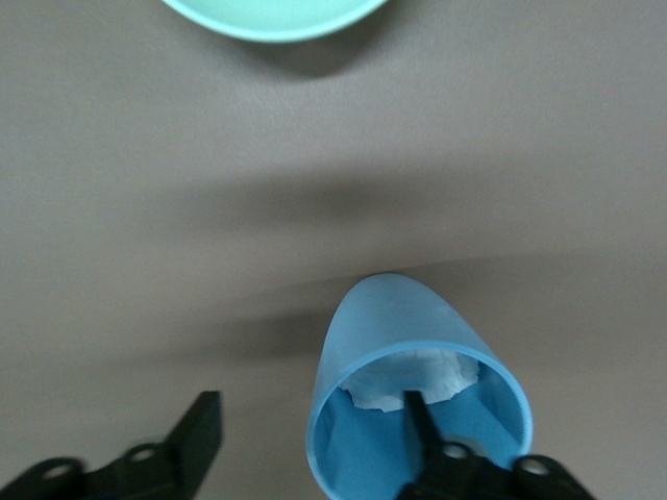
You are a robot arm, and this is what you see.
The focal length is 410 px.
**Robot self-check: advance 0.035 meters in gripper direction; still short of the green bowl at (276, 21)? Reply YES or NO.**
NO

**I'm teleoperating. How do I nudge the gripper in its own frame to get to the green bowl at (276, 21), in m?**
left 0.016 meters, then up 0.162 meters, then forward 0.023 meters

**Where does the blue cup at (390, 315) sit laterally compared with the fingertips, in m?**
right 0.031 meters

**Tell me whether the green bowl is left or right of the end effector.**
left

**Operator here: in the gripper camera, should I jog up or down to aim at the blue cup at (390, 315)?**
up

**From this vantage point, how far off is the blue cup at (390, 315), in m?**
roughly 0.158 meters

